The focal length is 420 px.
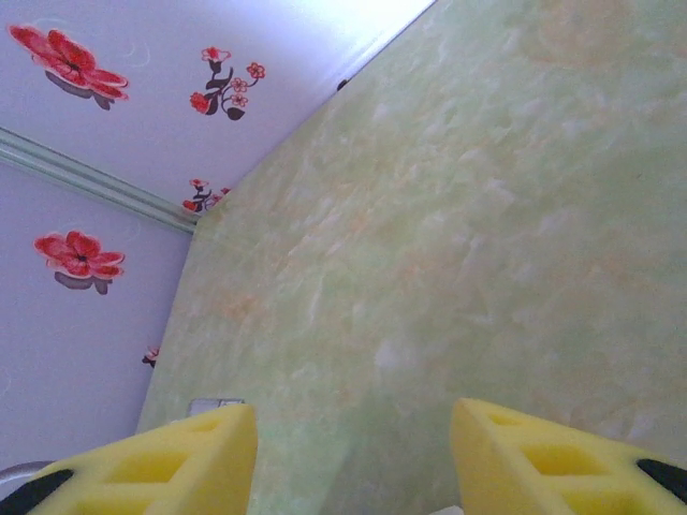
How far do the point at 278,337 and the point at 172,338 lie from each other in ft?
0.984

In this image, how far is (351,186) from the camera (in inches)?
14.16

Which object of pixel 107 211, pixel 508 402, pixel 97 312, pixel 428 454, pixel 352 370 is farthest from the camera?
pixel 107 211

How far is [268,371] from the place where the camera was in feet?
1.161

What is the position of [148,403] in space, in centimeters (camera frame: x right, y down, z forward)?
(-27.1, 20.0, 56.8)

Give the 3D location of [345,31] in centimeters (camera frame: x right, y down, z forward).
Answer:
(-0.1, -22.0, 40.2)

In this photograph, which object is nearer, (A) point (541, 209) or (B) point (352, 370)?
(A) point (541, 209)

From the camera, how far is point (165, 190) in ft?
2.203

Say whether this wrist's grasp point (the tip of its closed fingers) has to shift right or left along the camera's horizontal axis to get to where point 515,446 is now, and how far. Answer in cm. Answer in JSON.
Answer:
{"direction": "right", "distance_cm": 2.6}

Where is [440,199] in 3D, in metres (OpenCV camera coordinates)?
(0.060, -0.038, 0.267)

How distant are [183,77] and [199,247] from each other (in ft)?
0.875

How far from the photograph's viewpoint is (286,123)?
1.702 feet

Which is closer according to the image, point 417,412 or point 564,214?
point 564,214

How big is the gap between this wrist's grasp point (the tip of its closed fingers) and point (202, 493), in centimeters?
3.8

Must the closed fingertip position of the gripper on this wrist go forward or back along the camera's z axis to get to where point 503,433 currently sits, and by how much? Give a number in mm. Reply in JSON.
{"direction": "back", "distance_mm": 20}

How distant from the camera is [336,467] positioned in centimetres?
25.1

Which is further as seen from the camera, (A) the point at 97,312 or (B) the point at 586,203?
(A) the point at 97,312

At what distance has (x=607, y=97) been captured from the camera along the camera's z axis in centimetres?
20.2

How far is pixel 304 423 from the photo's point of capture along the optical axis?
29.0cm

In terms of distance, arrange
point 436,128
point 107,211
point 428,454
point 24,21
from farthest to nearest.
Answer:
point 107,211
point 24,21
point 436,128
point 428,454

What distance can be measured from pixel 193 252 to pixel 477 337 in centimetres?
55.9

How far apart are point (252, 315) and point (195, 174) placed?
0.309 meters

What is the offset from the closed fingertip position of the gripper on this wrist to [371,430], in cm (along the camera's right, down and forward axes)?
(1.3, 6.3, 14.7)

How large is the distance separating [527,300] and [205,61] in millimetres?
417

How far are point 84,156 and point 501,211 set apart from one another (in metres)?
0.622

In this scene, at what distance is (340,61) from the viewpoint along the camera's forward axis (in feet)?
1.421

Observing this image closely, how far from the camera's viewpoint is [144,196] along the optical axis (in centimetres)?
68.1
